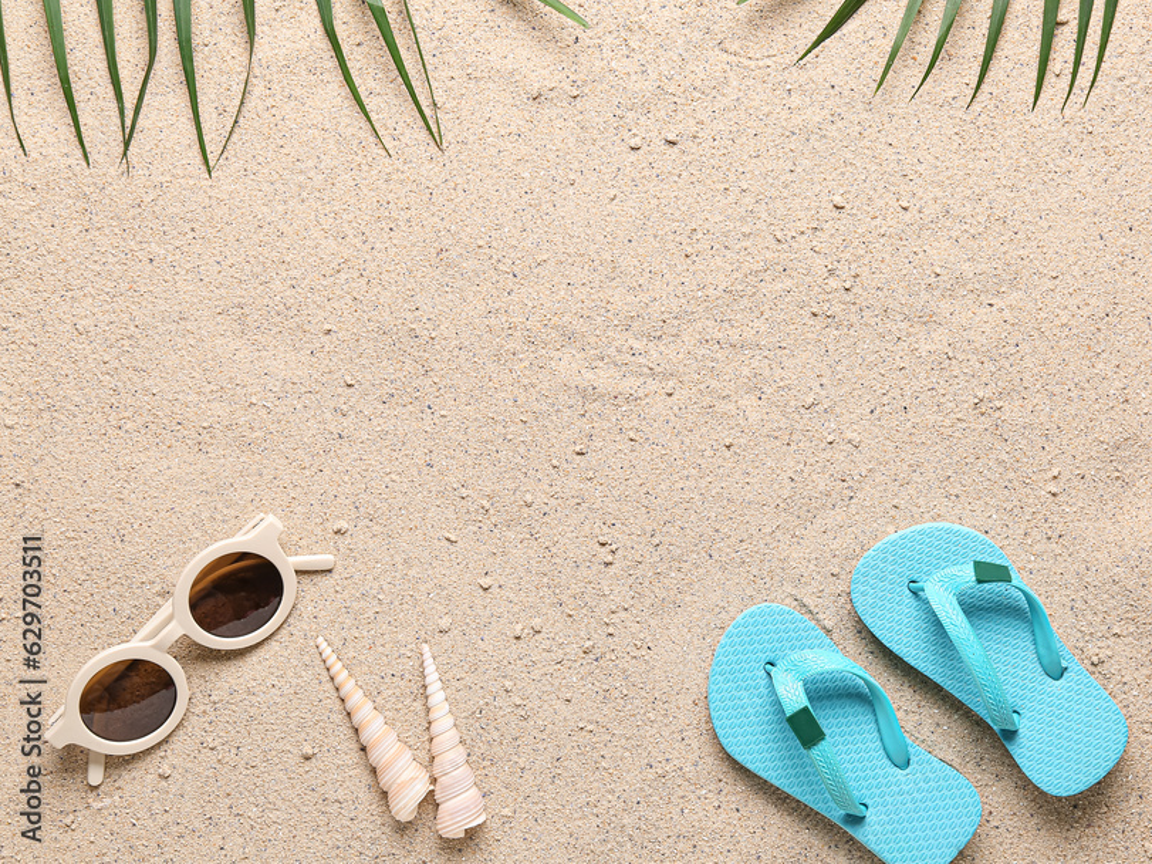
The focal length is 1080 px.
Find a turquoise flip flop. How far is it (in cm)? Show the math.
Position in the image: (992, 651)
Edge pixels: (884, 540), (1108, 770)
Size in pixels = sqrt((1108 - 884)^2 + (770 - 540)^2) = 321 px
Real size ≈ 13.7 cm
Depth = focal length * real size / size in pixels = 1080 * 13.7 / 321 = 46.1 cm
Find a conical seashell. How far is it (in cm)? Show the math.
Position in the image: (449, 762)
Edge pixels: (425, 644), (462, 836)
Size in pixels = sqrt((462 - 425)^2 + (836 - 644)^2) = 196 px
Real size ≈ 8.0 cm
Depth = focal length * real size / size in pixels = 1080 * 8.0 / 196 = 44.1 cm
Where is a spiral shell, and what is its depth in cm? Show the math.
Position in the image: (379, 742)
Edge pixels: (318, 637), (416, 809)
Size in pixels = sqrt((416 - 318)^2 + (809 - 637)^2) = 198 px
Real size ≈ 8.1 cm
Depth = focal length * real size / size in pixels = 1080 * 8.1 / 198 = 44.2 cm
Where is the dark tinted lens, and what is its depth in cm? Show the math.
Position in the image: (128, 699)
Edge pixels: (80, 716), (175, 682)
Size in pixels = sqrt((175 - 80)^2 + (716 - 682)^2) = 101 px
Real size ≈ 4.1 cm
Depth = focal length * real size / size in pixels = 1080 * 4.1 / 101 = 43.8 cm
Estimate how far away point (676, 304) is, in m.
0.464
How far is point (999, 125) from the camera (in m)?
0.467
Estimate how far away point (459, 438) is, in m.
0.459
